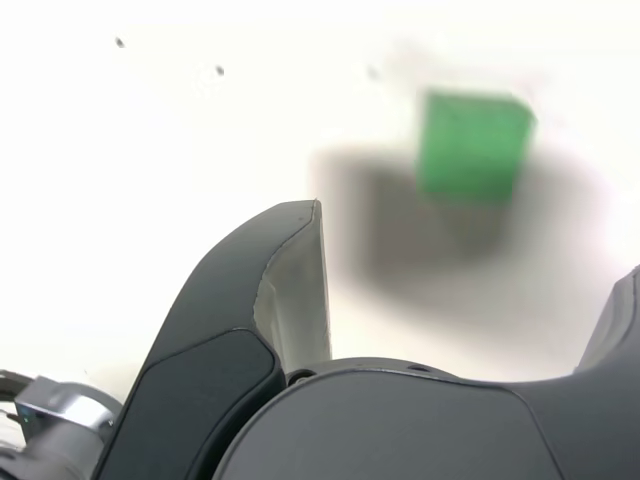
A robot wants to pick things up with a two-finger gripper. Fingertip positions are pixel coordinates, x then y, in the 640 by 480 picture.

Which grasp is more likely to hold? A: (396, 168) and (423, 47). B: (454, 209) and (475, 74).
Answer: B

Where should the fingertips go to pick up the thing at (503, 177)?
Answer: [[396, 142], [538, 154]]

